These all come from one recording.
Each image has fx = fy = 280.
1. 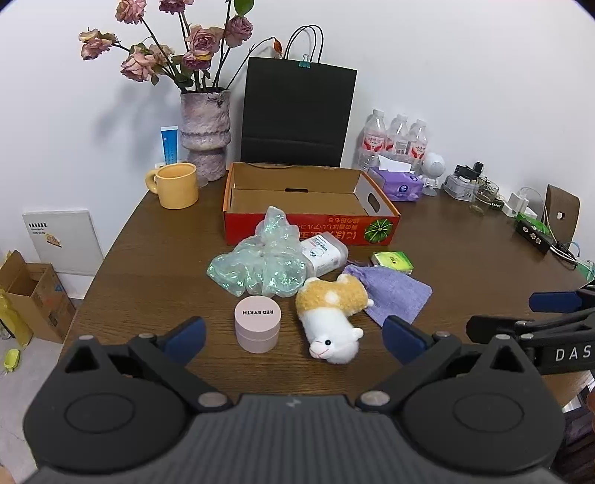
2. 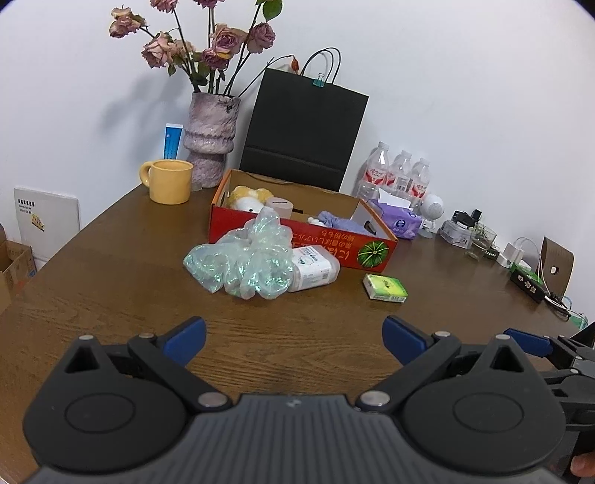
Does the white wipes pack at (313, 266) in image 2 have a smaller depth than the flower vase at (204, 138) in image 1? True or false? true
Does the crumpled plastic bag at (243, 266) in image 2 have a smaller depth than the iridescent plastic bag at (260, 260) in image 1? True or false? true
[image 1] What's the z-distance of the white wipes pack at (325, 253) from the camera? ~0.436 metres
